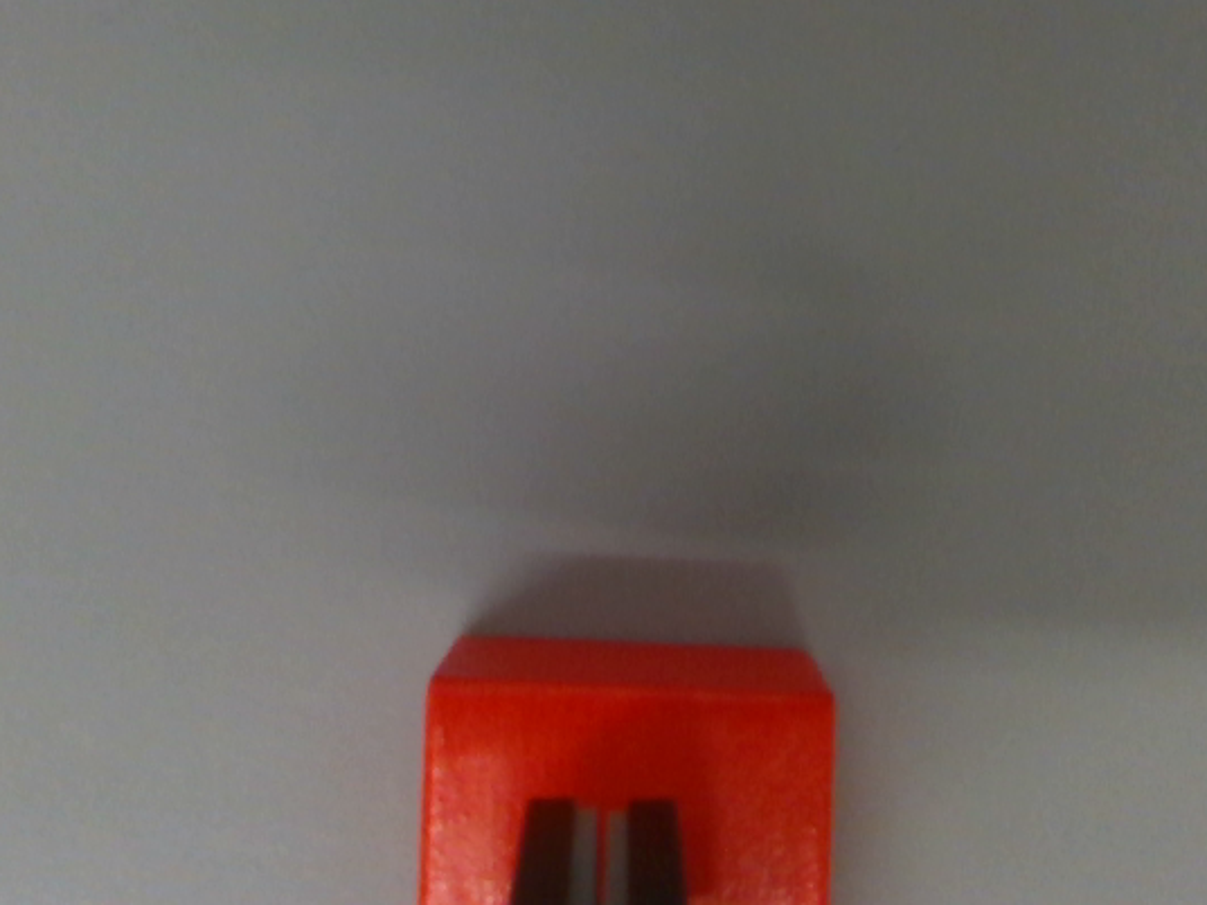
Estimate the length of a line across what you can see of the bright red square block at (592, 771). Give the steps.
Real size ≈ 4.3 cm
Opposite edges: (426, 771), (832, 771)
Size in the image = 832 − 426 = 406 px
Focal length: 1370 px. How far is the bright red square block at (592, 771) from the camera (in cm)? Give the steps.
Depth = focal length × real size / size in the image = 1370 × 4.3 / 406 = 14.5 cm
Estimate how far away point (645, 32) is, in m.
0.161
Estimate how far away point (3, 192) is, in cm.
16.3
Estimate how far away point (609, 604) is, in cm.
16.3
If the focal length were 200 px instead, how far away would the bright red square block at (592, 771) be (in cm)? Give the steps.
Depth = focal length × real size / size in the image = 200 × 4.3 / 406 = 2.1 cm
